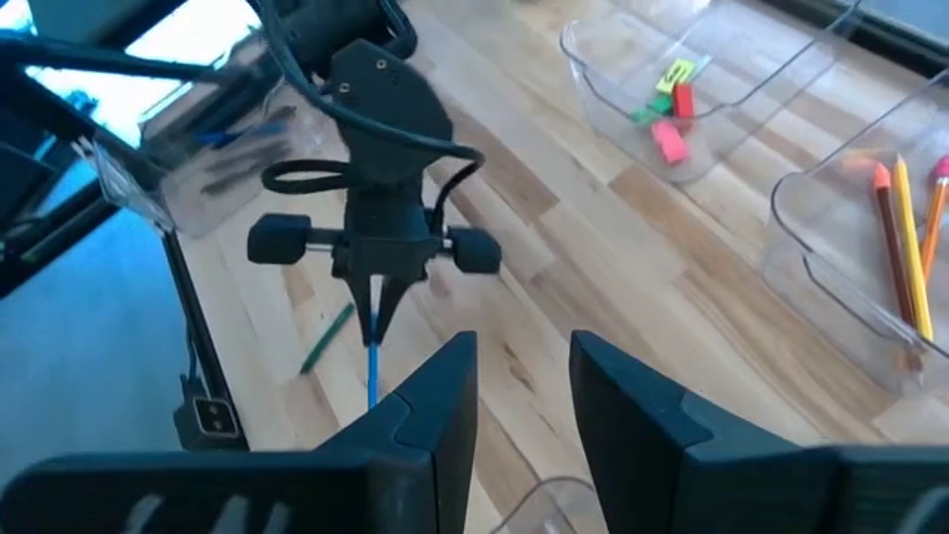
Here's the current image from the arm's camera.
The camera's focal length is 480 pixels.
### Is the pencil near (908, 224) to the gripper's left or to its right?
right

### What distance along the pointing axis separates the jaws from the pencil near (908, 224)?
27.8 cm

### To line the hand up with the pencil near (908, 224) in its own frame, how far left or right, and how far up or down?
33.1 cm right, 4.6 cm down

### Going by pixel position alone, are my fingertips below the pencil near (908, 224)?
yes

